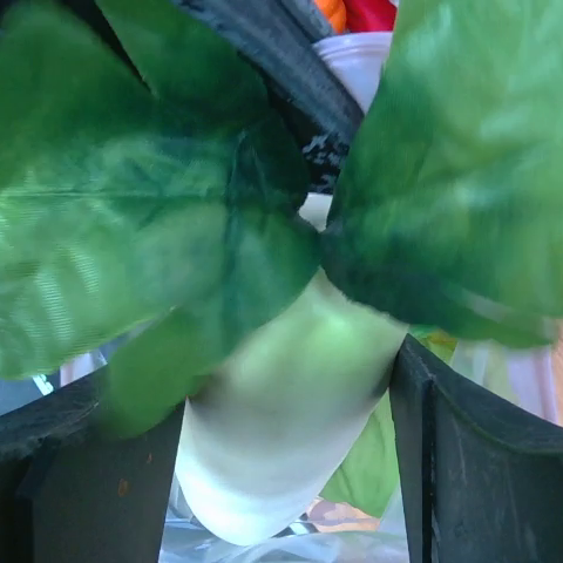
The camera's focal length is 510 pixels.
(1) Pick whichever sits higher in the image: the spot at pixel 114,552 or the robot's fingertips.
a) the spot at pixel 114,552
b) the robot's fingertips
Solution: b
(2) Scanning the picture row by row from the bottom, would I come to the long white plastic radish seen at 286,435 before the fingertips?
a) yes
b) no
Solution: a
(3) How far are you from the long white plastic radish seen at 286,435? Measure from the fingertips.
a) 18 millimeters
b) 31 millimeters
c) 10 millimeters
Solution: b
